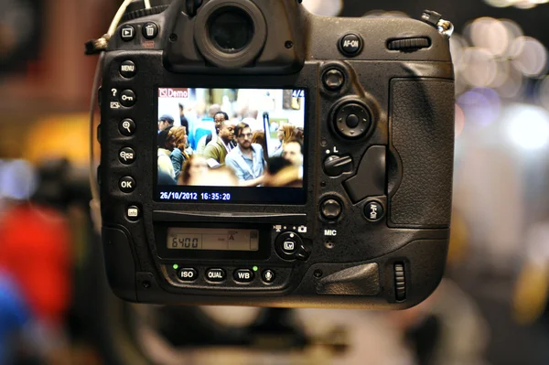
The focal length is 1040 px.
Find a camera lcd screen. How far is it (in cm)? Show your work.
Pixel: (231, 146)
Edges: (157, 143), (306, 150)
Span in pixels = √((306 − 157)² + (150 − 143)²) = 149 px
Physical span ≈ 6.6 cm
Distance from the camera = focal length × physical span / span in pixels = 1040 × 6.6 / 149 = 46.1 cm
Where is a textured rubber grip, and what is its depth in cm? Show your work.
Pixel: (422, 152)
Edges: (422, 79), (422, 227)
Span in pixels = 227 − 79 = 148 px
Physical span ≈ 6.7 cm
Distance from the camera = focal length × physical span / span in pixels = 1040 × 6.7 / 148 = 47.1 cm
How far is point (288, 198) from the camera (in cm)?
46.4
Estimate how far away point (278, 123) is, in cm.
45.9
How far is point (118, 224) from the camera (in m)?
0.474
